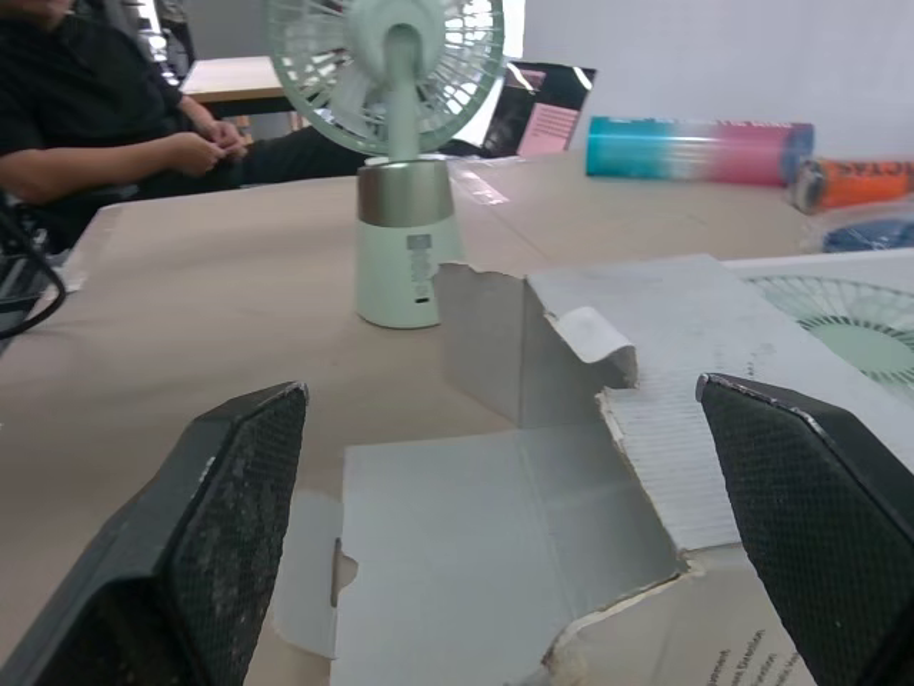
- Poking the pink-and-teal tube so it drifts toward the fan: right or left side, as the camera sees it? Answer in JSON.
- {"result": "right"}
- Seen from the camera, does reaching the pink-and-teal tube from its left put the hand between the fan and the pink-and-teal tube? Answer in JSON.
- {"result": "yes"}
- Suppose someone stood far beyond both objects, looking straight back toward the camera. Which would be nearer to them, the pink-and-teal tube or the fan? Answer in JSON.
- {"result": "the pink-and-teal tube"}
- Compared with the fan, does the pink-and-teal tube need the focus ring turned more toward minimum focus? Answer in JSON.
- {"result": "no"}
